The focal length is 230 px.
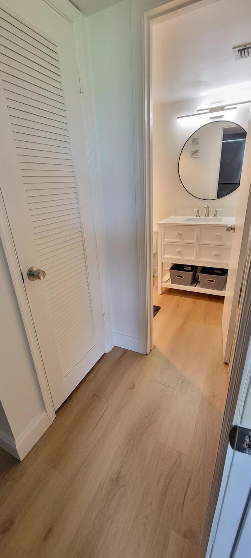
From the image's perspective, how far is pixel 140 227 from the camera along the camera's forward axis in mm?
1433

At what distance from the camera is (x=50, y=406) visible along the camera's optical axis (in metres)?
1.29

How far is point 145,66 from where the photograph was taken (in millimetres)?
1146

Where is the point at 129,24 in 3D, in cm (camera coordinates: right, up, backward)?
(2, 126, -112)

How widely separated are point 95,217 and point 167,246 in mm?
1242

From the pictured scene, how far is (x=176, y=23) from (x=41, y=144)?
1.09m

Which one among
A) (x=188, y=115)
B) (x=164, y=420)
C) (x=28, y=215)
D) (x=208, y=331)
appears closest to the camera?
(x=28, y=215)

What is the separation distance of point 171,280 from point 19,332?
1953 mm

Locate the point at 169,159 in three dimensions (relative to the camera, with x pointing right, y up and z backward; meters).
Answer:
(0.52, 1.41, -2.70)

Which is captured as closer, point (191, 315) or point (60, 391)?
point (60, 391)

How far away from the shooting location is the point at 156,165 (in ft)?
9.16

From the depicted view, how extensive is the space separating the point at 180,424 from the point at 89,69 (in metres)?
2.05

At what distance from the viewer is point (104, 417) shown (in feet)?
4.39

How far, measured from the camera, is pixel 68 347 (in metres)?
1.38

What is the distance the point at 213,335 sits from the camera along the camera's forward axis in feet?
6.46

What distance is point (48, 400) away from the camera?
127 cm

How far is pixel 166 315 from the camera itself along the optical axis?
2.28 metres

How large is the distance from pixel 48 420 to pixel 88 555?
581mm

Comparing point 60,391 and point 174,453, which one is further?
point 60,391

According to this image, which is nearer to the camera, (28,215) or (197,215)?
(28,215)

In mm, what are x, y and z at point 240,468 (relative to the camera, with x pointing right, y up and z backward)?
(210, -345, -413)

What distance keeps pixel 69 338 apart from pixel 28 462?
0.63 m

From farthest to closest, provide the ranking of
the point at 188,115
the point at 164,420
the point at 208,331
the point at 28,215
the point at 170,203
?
the point at 170,203 > the point at 188,115 > the point at 208,331 > the point at 164,420 > the point at 28,215
